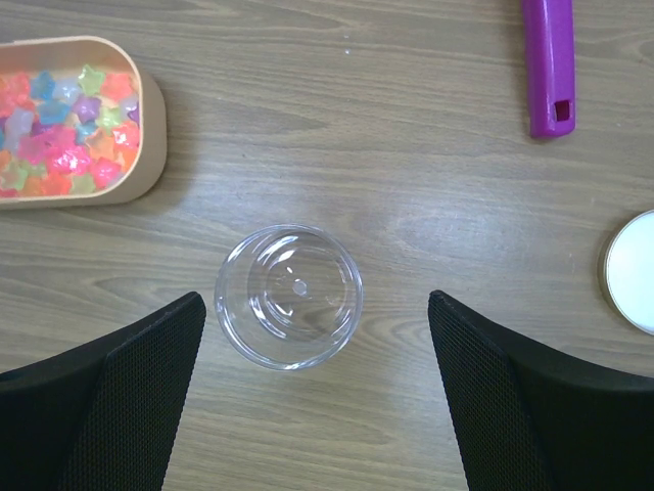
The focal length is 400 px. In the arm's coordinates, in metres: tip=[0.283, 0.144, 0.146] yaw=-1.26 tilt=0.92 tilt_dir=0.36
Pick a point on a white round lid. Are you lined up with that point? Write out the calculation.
White round lid: at (629, 255)
Where the gripper would land if it went straight down: (334, 285)
Gap right in the picture ≈ 0.197 m
Gap up in the picture ≈ 0.018 m
Picture right, in the arm's axes = (cos(yaw), sin(yaw)) = (cos(-1.26), sin(-1.26)) = (0.306, -0.952)
Picture up, in the arm's axes = (-sin(yaw), cos(yaw)) = (0.952, 0.306)
Move = gap right × picture right + gap up × picture up = 0.197 × (0.306, -0.952) + 0.018 × (0.952, 0.306) = (0.077, -0.182) m
New position = tip + move = (0.283, 0.144) + (0.077, -0.182) = (0.360, -0.038) m
Distance to move = √(0.077² + (-0.182)²) = 0.198 m
Lined up (within 0.02 m)? 0.198 ≥ 0.02, so no
